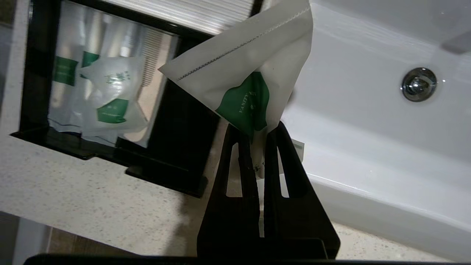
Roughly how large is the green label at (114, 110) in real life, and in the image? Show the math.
Real size ≈ 2.8 cm
Endpoints: (96, 109), (125, 111)
Apparent size = √((125 − 96)² + (111 − 109)²) = 29 px
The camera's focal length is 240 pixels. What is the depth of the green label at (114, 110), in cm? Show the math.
Distance from the camera = focal length × real size / apparent size = 240 × 2.8 / 29 = 23.2 cm
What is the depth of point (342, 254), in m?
0.301
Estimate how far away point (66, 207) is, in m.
0.313
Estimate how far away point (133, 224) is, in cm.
31.5
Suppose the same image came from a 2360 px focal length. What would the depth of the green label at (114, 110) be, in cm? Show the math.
Distance from the camera = focal length × real size / apparent size = 2360 × 2.8 / 29 = 227.9 cm
